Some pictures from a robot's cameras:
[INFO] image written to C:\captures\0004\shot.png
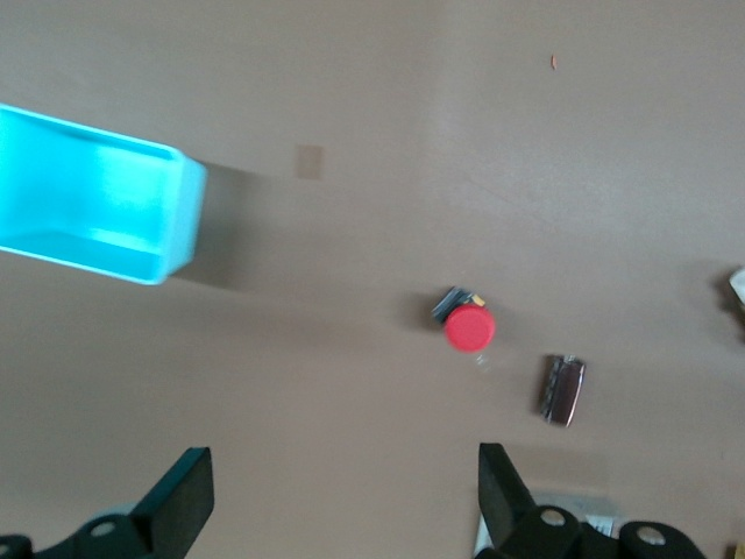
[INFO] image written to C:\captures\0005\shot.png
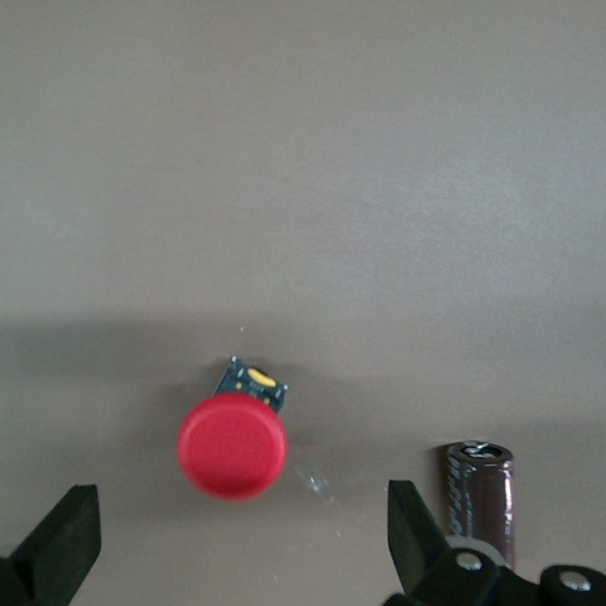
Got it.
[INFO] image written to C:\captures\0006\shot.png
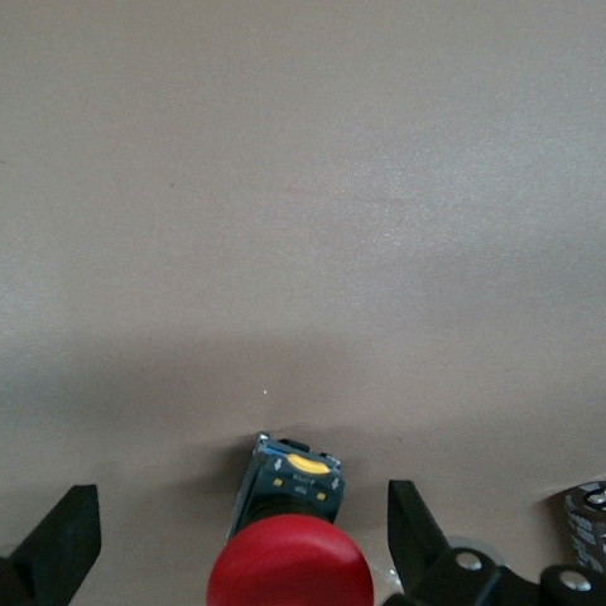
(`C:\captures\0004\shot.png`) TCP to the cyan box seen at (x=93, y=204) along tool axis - 26 centimeters
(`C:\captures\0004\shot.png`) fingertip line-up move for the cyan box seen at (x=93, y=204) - 25 centimeters left and 11 centimeters up
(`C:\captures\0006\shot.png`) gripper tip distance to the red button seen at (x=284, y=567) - 5 centimeters
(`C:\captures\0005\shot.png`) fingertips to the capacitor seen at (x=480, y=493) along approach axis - 7 centimeters
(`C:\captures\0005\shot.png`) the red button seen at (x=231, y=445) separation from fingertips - 2 centimeters
